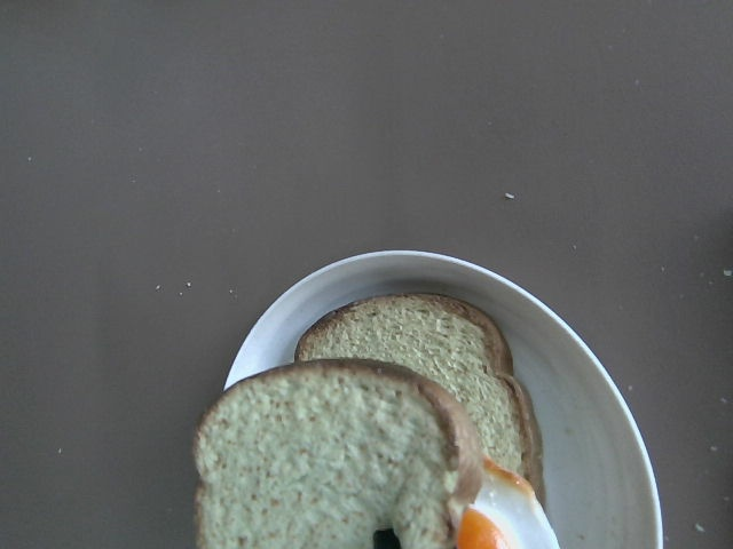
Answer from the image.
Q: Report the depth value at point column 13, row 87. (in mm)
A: 457
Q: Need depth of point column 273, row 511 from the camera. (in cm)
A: 15.6
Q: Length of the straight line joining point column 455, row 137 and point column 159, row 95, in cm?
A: 21.9
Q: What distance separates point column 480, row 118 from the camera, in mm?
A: 243
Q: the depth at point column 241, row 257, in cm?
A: 31.1
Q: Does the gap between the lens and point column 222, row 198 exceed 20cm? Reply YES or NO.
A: YES.
